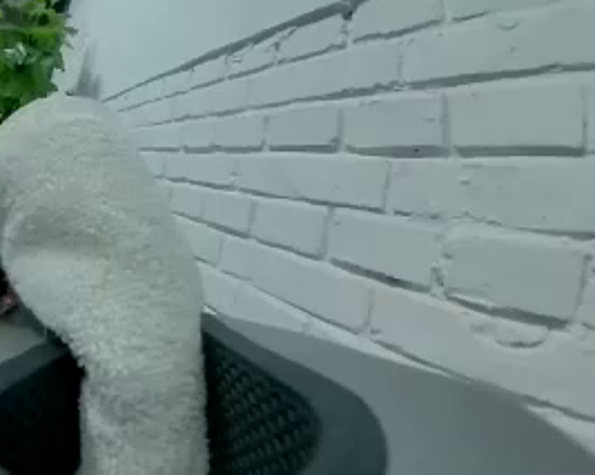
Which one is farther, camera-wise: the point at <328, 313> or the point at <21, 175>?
point at <328, 313>
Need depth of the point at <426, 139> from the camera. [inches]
13.2
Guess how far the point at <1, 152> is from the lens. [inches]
2.8
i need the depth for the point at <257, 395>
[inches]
3.3
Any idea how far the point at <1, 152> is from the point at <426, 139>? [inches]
13.7
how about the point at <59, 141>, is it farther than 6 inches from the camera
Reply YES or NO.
NO
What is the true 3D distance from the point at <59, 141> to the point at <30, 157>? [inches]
0.4
